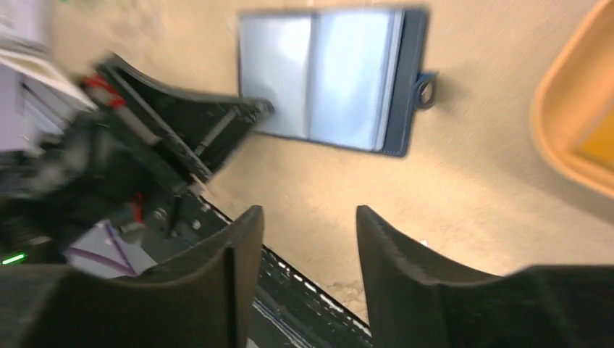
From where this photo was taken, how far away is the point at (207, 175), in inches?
9 inches
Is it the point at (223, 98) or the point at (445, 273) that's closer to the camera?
the point at (445, 273)
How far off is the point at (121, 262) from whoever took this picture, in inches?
18 inches
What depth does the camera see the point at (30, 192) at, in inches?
7 inches
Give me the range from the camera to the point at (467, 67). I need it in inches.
8 inches
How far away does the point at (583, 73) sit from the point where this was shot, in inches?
7 inches
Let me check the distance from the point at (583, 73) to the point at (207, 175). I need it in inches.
10 inches
